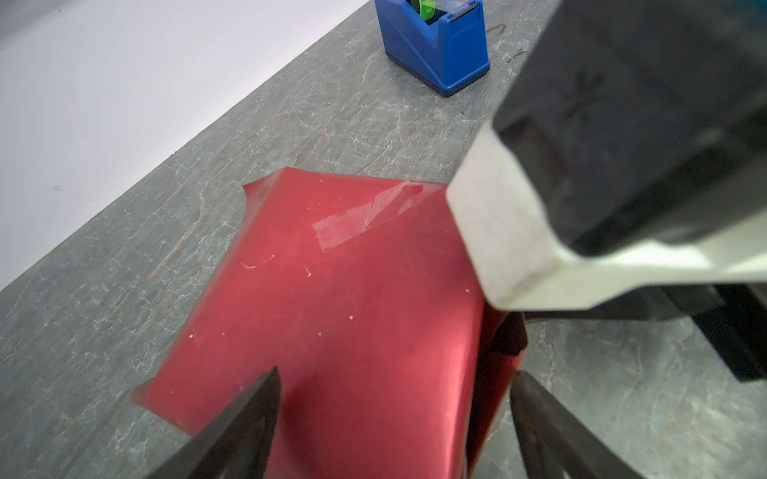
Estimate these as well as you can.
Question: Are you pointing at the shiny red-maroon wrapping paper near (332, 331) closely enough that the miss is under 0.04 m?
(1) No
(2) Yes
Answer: 2

